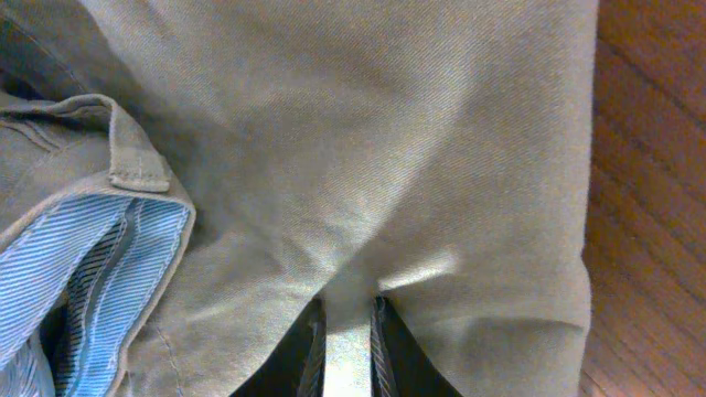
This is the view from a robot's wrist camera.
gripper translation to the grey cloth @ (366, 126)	right 0.4 centimeters / up 5.2 centimeters / forward 0.9 centimeters
